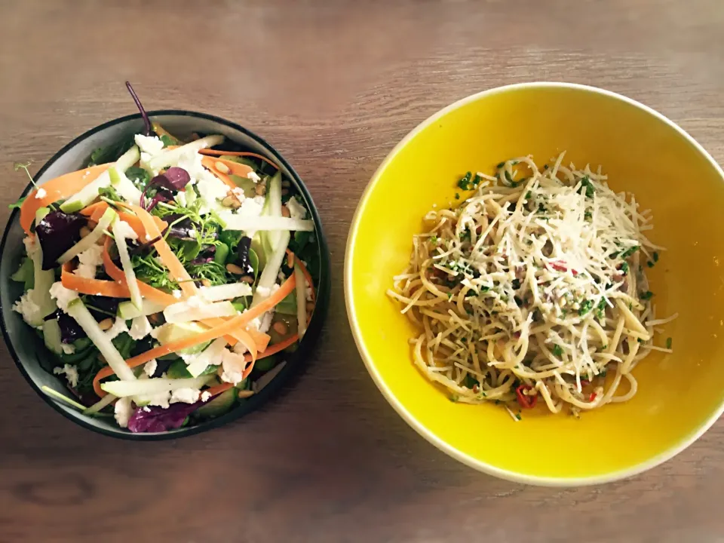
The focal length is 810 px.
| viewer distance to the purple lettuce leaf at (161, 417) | 47.2 centimetres |
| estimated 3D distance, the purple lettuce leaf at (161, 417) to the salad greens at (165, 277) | 8.3 centimetres |
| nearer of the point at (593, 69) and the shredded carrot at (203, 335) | the shredded carrot at (203, 335) |
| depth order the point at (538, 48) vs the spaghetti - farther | the point at (538, 48) |
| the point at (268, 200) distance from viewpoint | 49.3 centimetres |
